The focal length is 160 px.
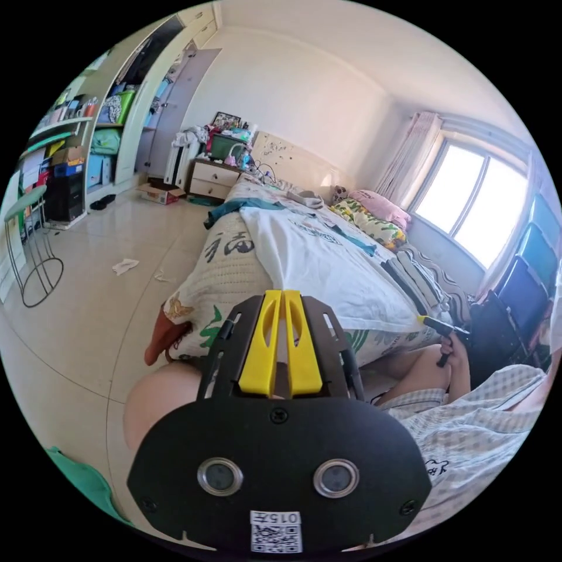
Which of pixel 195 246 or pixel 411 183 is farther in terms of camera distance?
pixel 411 183

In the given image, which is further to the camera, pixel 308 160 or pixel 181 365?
pixel 308 160

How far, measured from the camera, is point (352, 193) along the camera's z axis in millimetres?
1935

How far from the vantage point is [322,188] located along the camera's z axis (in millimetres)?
2177

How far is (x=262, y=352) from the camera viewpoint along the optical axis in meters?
0.075

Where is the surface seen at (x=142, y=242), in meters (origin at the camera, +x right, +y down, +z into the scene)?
(-0.900, -0.280, 0.793)

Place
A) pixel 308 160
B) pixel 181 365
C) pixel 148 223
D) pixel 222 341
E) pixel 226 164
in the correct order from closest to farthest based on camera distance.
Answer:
pixel 222 341 < pixel 181 365 < pixel 148 223 < pixel 226 164 < pixel 308 160

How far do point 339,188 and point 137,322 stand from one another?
8.695 ft

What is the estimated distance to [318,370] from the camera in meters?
0.066

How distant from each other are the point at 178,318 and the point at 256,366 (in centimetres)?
22.2

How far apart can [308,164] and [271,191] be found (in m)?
1.435

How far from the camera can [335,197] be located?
2.158m

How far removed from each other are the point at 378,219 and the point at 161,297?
6.672ft

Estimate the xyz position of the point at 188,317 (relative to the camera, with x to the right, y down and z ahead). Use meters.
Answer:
(-0.147, 0.047, 0.228)

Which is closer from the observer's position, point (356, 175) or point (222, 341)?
point (222, 341)

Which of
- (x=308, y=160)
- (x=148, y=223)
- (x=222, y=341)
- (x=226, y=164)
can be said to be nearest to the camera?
(x=222, y=341)

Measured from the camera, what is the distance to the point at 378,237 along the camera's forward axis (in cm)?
147.3

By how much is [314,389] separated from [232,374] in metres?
0.035

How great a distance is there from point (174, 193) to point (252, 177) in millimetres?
788

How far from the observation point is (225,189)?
1.533 meters

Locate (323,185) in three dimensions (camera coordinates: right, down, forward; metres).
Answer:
(0.598, -1.511, 2.155)

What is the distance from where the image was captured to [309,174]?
6.622ft

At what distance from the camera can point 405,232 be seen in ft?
5.205
